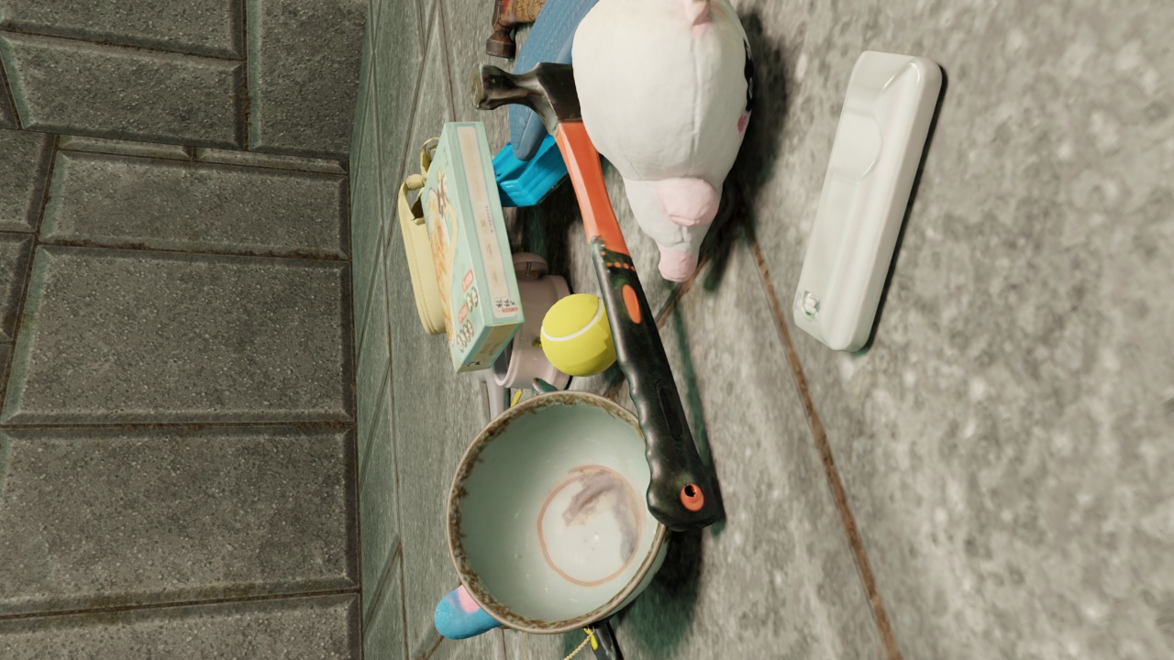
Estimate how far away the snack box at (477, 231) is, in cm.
78.1
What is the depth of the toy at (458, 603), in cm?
71.2
